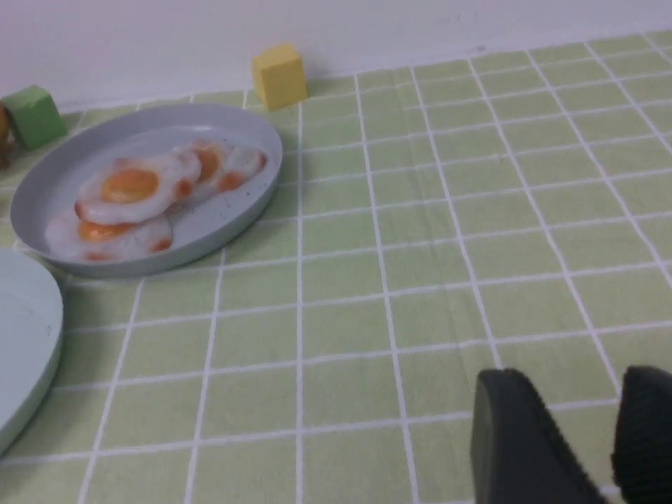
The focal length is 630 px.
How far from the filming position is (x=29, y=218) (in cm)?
41.8

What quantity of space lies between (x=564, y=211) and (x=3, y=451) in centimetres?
32.1

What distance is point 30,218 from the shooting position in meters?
0.420

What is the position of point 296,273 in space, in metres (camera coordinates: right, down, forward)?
(-0.023, 0.012, 0.365)

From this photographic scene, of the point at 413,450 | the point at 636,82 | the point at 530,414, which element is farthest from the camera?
the point at 636,82

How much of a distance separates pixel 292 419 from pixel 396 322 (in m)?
0.075

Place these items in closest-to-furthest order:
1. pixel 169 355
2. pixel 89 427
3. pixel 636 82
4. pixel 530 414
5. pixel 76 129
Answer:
pixel 530 414, pixel 89 427, pixel 169 355, pixel 636 82, pixel 76 129

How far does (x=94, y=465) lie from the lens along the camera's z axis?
0.927 feet

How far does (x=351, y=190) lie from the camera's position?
0.420m

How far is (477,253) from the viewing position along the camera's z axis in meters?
0.359

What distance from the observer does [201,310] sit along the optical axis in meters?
0.350

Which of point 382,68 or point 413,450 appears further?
point 382,68

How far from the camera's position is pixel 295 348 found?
1.053ft

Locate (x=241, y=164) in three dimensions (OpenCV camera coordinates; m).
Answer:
(-0.067, -0.061, 0.447)

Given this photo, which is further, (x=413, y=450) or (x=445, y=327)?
(x=445, y=327)

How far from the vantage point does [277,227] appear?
1.313 feet

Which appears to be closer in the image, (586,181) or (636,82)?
(586,181)

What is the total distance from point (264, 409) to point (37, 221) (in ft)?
0.754

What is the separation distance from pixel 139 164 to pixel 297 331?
19.3 cm

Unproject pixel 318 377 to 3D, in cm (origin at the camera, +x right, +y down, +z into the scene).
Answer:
(-0.9, 6.1, 30.5)

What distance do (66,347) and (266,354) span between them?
11.4cm

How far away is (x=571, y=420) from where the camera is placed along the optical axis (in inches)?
10.71

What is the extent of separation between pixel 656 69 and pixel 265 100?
29.9 centimetres
